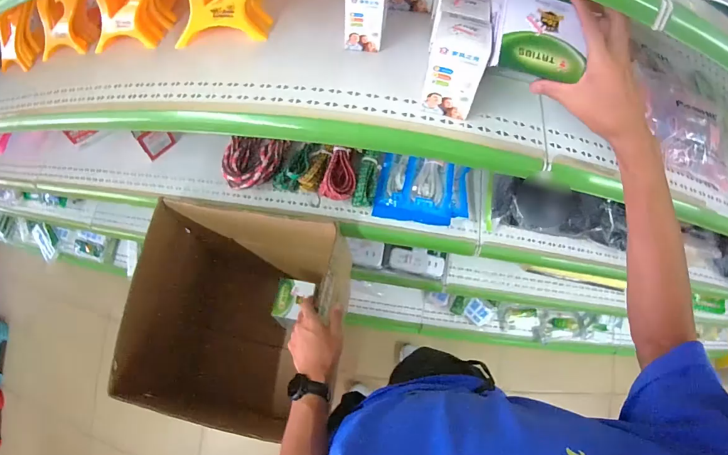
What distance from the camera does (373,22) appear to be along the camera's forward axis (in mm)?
487

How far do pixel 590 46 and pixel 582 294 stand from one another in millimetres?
1072

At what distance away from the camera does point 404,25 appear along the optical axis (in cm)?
57.5

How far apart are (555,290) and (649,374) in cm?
94.8

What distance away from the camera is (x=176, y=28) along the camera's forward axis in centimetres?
57.5

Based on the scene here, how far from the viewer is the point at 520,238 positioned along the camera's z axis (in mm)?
795

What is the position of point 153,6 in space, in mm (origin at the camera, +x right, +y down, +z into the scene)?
(-389, -408, 542)

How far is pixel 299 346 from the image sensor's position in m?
0.586

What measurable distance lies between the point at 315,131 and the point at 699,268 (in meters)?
1.102

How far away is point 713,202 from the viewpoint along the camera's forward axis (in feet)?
1.542

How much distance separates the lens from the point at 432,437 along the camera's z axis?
318mm

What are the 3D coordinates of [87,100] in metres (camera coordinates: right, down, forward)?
(-0.472, -0.225, 0.507)

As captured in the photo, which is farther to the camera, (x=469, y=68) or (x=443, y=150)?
(x=443, y=150)

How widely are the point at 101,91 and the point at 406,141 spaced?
518 mm

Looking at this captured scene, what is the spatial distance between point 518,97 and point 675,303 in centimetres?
35.9

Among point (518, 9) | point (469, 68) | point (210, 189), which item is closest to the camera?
point (518, 9)

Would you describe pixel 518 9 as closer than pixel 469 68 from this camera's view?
Yes

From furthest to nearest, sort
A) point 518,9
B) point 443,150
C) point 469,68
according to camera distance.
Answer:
point 443,150, point 469,68, point 518,9

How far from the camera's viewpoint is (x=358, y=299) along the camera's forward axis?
1.421 metres

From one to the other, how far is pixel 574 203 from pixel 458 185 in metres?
0.254

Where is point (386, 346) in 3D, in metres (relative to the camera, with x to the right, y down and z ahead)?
(0.099, 0.543, 1.707)

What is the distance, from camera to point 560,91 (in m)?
0.341
